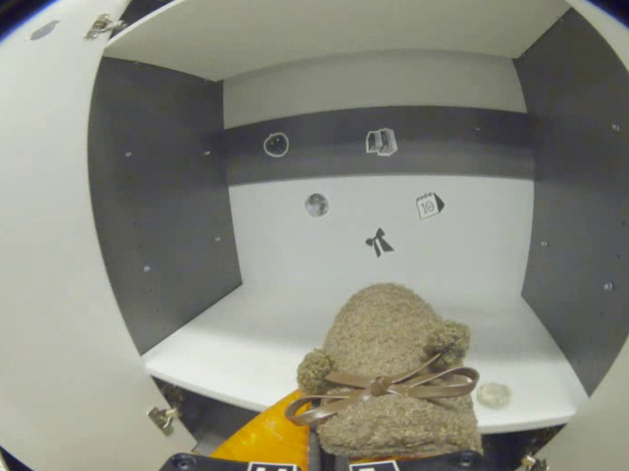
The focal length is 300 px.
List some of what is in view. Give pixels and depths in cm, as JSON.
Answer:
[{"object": "bow", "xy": [380, 386], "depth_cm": 8.8}]

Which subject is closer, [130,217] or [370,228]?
[130,217]

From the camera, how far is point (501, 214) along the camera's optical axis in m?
0.360

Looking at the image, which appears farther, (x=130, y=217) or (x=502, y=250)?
(x=502, y=250)

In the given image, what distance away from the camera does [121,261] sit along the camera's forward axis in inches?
10.37

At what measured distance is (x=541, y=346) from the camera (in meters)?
0.229

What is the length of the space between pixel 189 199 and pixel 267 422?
36.2cm

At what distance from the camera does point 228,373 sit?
0.839 feet

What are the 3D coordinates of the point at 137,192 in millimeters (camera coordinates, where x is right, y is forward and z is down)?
(-207, 288, -64)

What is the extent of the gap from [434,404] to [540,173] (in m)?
0.384

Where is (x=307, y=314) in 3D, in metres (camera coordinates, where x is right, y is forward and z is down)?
(-0.010, 0.382, 0.123)

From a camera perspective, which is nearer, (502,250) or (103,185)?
(103,185)

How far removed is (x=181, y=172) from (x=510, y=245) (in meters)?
0.494

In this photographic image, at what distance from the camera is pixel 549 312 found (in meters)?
0.254

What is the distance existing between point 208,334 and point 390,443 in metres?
0.321

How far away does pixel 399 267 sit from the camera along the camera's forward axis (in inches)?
16.85

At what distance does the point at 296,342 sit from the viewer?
0.310m

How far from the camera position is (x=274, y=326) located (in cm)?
35.1
